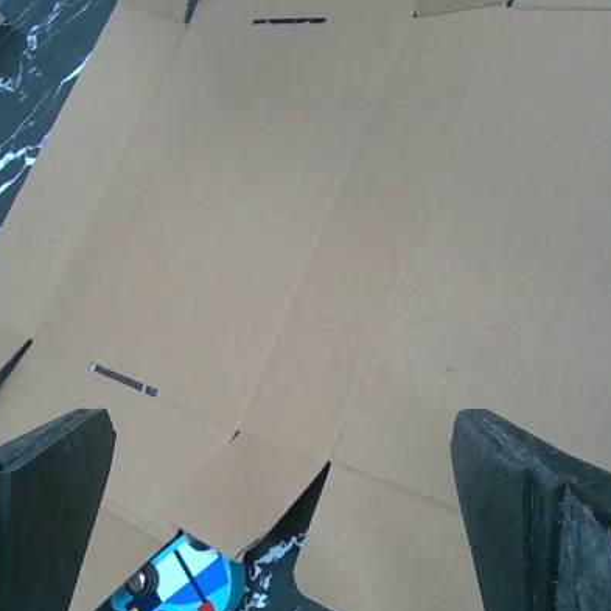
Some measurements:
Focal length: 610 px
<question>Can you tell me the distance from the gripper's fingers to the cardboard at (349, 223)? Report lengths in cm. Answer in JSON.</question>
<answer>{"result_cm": 20.0}</answer>
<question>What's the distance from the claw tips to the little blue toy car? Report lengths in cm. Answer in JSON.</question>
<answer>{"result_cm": 16.7}</answer>
